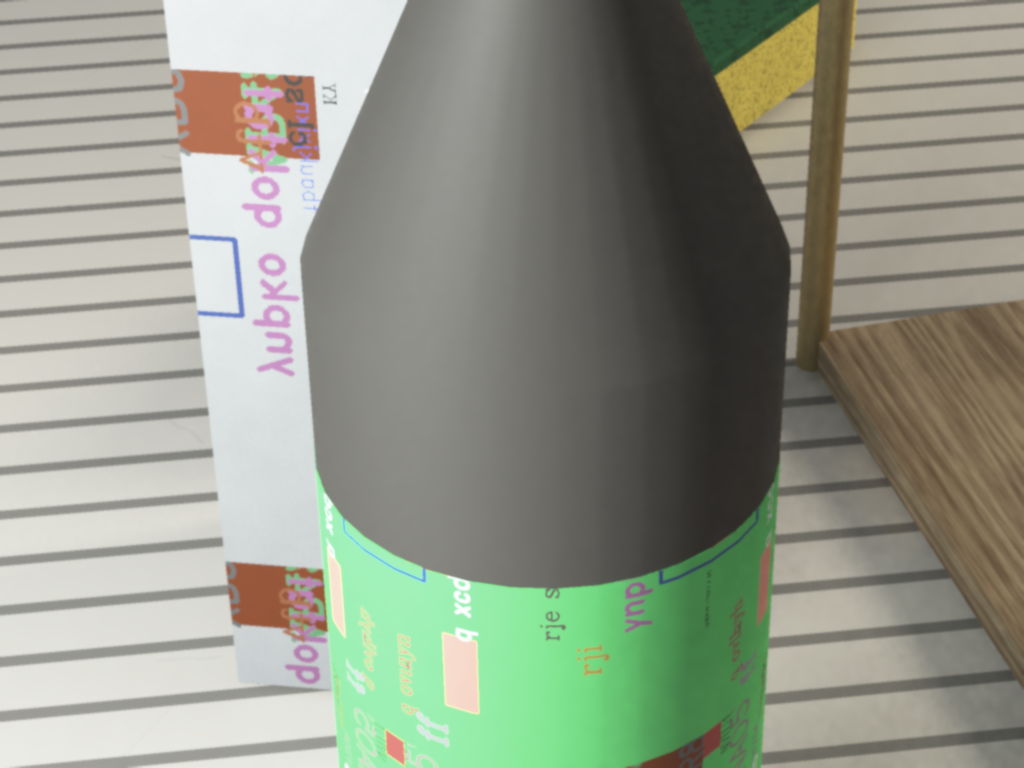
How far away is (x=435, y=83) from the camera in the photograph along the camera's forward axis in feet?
1.09

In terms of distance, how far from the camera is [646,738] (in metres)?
0.38

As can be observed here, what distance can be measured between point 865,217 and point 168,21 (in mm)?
323

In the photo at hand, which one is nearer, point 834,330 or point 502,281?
point 502,281

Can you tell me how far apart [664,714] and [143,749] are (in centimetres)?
20.2

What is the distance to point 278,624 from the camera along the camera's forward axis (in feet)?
1.80

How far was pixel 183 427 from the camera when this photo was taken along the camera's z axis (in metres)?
0.65

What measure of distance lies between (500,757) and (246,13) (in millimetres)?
162

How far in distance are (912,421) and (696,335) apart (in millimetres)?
296

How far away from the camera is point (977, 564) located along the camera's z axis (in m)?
0.58

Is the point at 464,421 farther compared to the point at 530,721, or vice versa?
the point at 530,721

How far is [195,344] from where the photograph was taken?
2.232ft

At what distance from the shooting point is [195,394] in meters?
0.66

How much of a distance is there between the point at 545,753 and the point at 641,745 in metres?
0.02

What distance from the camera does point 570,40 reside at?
32.7 cm

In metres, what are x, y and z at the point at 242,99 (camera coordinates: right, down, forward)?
(-0.053, -0.056, 0.470)

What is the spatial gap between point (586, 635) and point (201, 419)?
304 mm

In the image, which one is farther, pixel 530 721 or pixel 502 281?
pixel 530 721

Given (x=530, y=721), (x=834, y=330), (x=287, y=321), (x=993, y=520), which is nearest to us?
(x=530, y=721)

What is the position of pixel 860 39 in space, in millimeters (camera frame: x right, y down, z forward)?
(122, -121, 830)

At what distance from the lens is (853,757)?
53.9 centimetres

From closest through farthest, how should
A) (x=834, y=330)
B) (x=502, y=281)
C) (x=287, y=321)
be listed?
(x=502, y=281) → (x=287, y=321) → (x=834, y=330)

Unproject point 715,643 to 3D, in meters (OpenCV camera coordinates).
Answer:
(0.032, 0.041, 0.378)
